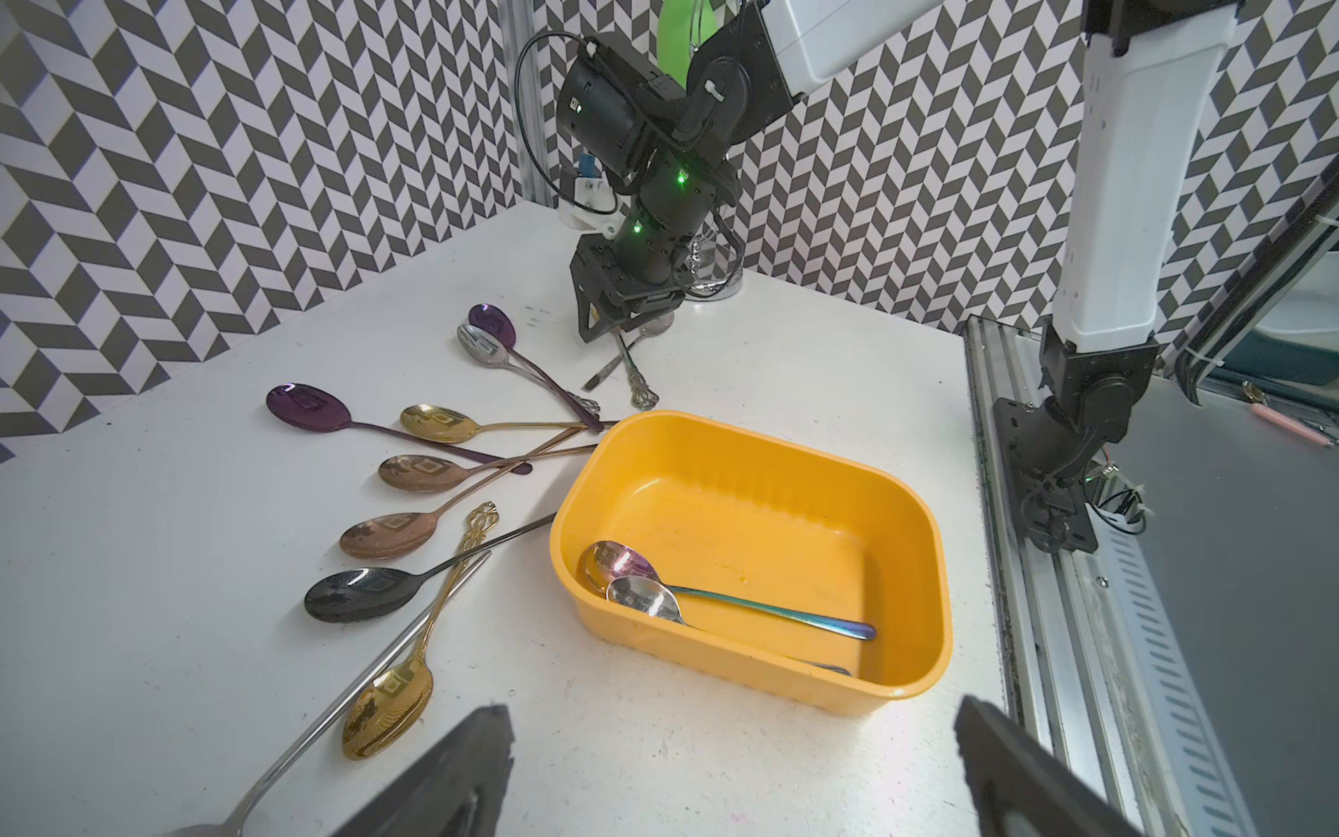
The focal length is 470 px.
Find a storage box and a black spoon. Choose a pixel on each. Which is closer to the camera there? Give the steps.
Storage box: pixel (755, 518), depth ~ 38.2 cm
Black spoon: pixel (356, 594), depth ~ 28.1 cm
Comparison: 28.1 < 38.2
Answer: black spoon
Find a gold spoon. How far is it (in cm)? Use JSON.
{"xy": [388, 707], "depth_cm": 24.7}
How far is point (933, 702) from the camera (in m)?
0.307
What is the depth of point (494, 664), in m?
0.283
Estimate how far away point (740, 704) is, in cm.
28.7
